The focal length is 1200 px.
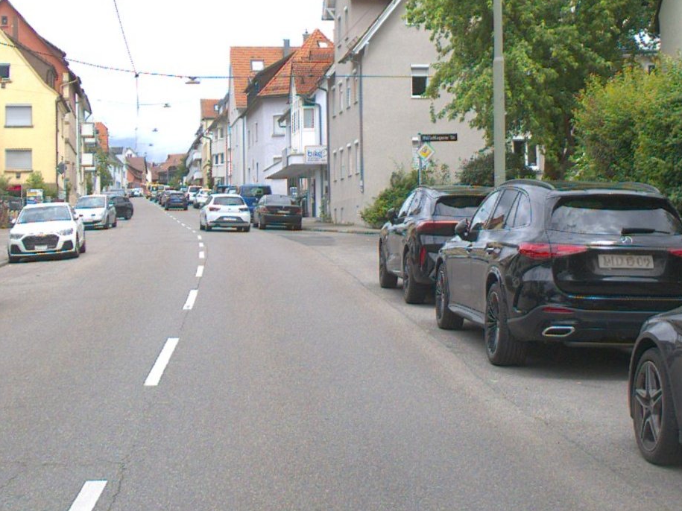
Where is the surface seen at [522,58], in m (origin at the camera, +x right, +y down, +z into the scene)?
(4.87, -5.04, 32.12)

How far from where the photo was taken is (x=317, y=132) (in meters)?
65.6

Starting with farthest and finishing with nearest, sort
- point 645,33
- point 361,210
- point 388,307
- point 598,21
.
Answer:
point 361,210 → point 645,33 → point 598,21 → point 388,307

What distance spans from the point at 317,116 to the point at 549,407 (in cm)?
5770

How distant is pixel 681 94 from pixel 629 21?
1951 cm

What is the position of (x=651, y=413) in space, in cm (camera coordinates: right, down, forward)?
(182, 88, 713)

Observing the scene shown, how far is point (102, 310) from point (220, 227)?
102 ft

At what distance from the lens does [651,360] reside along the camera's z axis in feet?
23.3

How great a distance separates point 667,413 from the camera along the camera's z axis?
22.9ft

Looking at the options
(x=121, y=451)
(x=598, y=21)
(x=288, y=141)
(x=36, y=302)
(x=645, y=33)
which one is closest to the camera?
(x=121, y=451)

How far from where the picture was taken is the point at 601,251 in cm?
1011

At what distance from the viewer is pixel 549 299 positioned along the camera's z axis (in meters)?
10.1

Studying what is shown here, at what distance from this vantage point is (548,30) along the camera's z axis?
111ft

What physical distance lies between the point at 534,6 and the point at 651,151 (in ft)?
53.4

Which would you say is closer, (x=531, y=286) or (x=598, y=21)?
(x=531, y=286)

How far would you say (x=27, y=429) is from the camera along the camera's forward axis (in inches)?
302

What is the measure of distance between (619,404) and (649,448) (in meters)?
1.46

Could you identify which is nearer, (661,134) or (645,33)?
(661,134)

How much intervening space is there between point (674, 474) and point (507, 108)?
29.6 meters

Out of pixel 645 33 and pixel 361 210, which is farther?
pixel 361 210

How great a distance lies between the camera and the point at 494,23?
34.3 meters

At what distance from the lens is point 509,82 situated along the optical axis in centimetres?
3265

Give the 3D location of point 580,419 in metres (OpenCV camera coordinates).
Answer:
(1.60, 1.04, 8.12)
